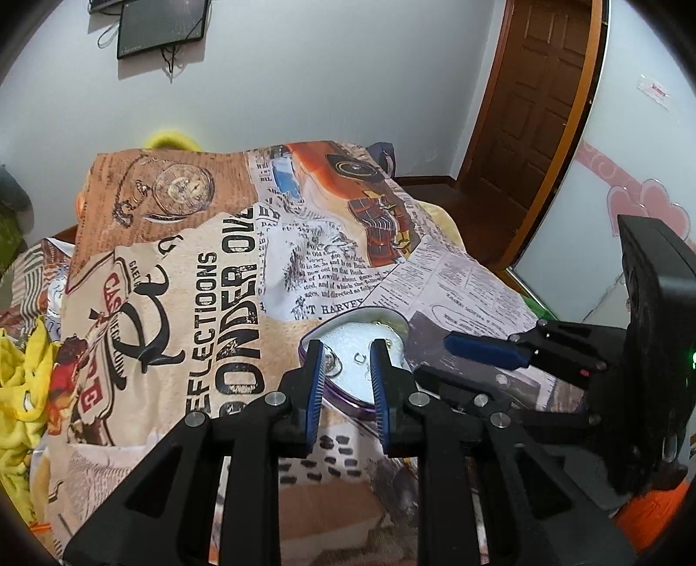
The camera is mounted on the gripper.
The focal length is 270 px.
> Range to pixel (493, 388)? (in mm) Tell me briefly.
Looks like 115 mm.
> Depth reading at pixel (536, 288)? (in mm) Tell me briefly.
Around 1076 mm.
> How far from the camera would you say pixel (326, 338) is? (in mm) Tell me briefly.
235 mm, roughly.
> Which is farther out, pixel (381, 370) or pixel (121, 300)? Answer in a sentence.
Pixel (121, 300) is further.
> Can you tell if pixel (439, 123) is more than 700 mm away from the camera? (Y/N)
Y
